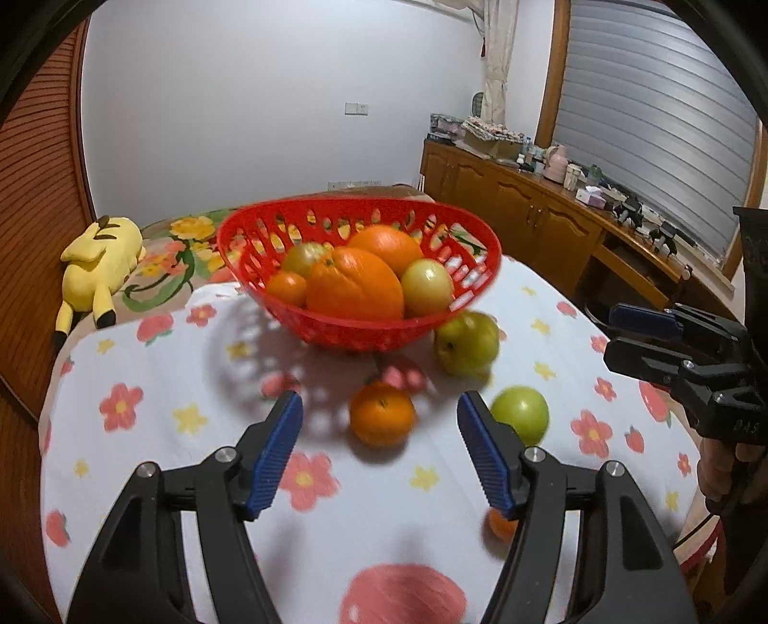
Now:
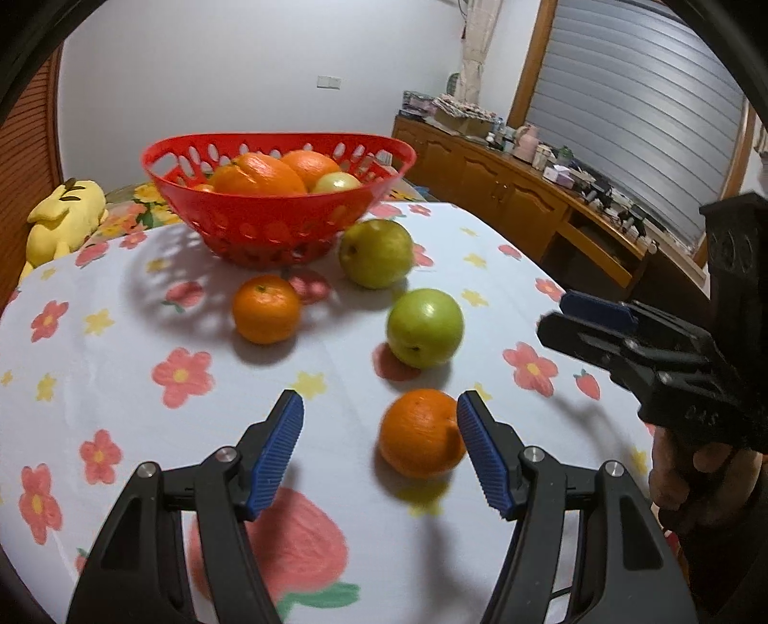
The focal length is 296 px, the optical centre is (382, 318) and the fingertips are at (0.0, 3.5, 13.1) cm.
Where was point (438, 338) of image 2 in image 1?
[533, 433]
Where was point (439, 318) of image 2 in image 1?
[533, 416]
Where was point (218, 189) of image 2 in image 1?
[316, 293]
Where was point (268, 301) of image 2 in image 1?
[390, 414]
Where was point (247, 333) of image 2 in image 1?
[367, 440]
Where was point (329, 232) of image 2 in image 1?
[427, 330]
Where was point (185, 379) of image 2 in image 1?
[309, 483]
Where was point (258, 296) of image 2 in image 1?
[381, 412]
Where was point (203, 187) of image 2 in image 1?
[287, 276]
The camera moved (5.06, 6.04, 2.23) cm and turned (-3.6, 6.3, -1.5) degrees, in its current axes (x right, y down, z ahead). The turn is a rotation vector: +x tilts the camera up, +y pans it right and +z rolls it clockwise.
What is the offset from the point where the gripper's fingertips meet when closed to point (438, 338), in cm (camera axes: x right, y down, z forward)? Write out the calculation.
In image 1: (533, 433)
Lens distortion: too large to triangulate
Depth by eye ≈ 16.9 cm
Right of the camera = (x - centre x) * depth / focal length = (438 - 382) * 16.9 / 296 = 3.2 cm
Down from the camera = (y - centre y) * depth / focal length = (338 - 318) * 16.9 / 296 = 1.1 cm
From the fingertips = (right, down, depth) - fingertips = (3.2, 1.1, 16.9) - (0.0, 3.5, 13.1) = (3.2, -2.4, 3.8) cm
Is that point where the fingertips would close? no
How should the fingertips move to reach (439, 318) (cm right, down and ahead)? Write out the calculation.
In image 1: (533, 416)
Lens distortion: too large to triangulate
Depth by eye ≈ 17.1 cm
Right of the camera = (x - centre x) * depth / focal length = (439 - 382) * 17.1 / 296 = 3.3 cm
Down from the camera = (y - centre y) * depth / focal length = (318 - 318) * 17.1 / 296 = 0.0 cm
From the fingertips = (right, down, depth) - fingertips = (3.3, 0.0, 17.1) - (0.0, 3.5, 13.1) = (3.3, -3.5, 4.0) cm
Is that point where the fingertips would close? no
